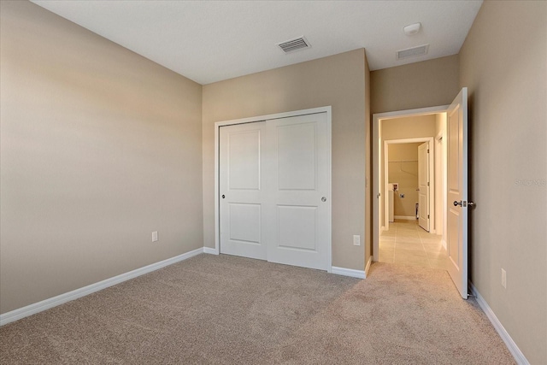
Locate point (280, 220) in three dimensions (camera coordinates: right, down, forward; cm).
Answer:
(10, 51, 351)

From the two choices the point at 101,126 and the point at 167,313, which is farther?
the point at 101,126

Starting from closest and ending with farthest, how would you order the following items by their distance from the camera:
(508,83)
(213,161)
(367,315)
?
(508,83)
(367,315)
(213,161)

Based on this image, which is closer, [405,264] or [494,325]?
[494,325]

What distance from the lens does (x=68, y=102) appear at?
8.02 feet

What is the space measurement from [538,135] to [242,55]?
112 inches

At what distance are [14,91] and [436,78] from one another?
438 centimetres

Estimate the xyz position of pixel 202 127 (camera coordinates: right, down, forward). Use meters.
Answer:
(-1.13, -0.88, 4.11)

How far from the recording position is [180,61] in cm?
331

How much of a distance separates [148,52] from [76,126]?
1.23m

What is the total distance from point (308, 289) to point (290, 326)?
0.74m

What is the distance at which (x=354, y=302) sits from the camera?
93.0 inches

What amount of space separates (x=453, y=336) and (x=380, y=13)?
271cm

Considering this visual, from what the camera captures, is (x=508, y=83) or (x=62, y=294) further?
(x=62, y=294)

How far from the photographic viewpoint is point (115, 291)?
264 cm

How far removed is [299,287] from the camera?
8.86ft

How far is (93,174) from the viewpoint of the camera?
8.66ft

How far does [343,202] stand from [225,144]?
6.47ft

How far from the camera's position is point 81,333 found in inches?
74.4

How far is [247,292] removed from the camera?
258 centimetres

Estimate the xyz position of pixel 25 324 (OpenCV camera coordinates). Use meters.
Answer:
(-1.96, 1.12, 2.02)

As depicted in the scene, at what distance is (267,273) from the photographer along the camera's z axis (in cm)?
314

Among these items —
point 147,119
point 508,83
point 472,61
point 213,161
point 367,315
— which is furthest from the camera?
point 213,161
